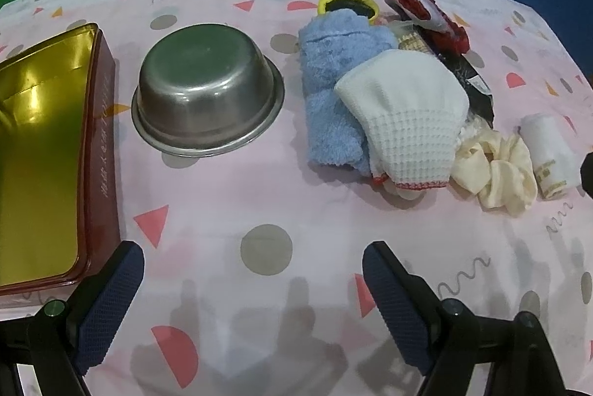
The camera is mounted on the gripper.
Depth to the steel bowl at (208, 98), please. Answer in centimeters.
20.0
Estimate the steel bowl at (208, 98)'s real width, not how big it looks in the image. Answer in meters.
0.113
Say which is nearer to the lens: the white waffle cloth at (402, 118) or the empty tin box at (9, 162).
white waffle cloth
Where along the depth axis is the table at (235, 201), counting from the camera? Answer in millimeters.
197
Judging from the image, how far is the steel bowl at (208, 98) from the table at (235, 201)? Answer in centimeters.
7.1
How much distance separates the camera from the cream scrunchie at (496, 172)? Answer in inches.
6.9
